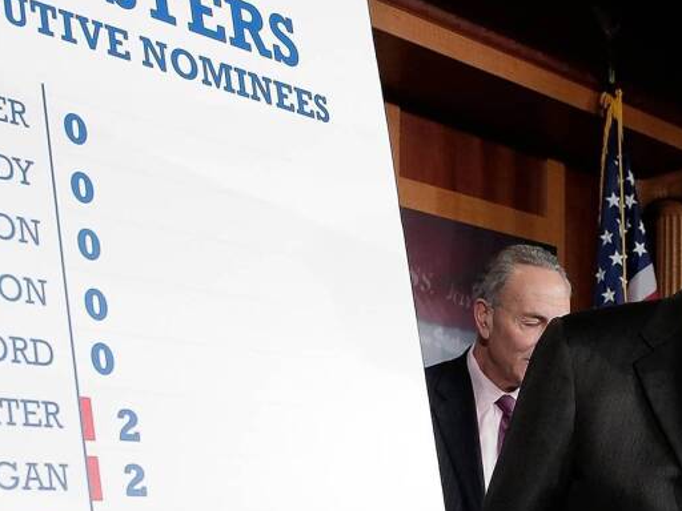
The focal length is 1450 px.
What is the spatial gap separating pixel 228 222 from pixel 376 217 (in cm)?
18

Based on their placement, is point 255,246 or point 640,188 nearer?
point 255,246

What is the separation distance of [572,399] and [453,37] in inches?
125

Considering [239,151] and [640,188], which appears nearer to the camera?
[239,151]

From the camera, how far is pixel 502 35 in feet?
16.8

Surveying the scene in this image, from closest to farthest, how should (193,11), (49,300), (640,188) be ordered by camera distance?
(49,300), (193,11), (640,188)

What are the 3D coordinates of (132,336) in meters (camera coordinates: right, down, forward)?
(-0.16, 0.06, 1.16)

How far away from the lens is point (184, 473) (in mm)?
1159

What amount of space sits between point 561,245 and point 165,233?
191 inches

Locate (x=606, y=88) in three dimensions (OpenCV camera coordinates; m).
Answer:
(1.02, -0.65, 5.57)

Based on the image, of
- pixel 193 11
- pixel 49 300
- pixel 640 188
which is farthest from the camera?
pixel 640 188

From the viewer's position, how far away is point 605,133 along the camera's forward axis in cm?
550

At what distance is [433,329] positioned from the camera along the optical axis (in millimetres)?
5218

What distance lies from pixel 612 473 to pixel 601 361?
0.51ft

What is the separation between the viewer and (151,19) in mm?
1285

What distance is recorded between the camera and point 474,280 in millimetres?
5476

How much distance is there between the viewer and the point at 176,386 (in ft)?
3.86

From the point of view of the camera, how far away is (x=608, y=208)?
218 inches

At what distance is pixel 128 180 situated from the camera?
1207 millimetres

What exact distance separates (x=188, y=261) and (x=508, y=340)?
2.23 metres

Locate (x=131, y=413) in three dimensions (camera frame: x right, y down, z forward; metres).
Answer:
(-0.16, 0.12, 1.14)

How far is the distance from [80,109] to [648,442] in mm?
984

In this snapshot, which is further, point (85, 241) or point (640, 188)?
point (640, 188)
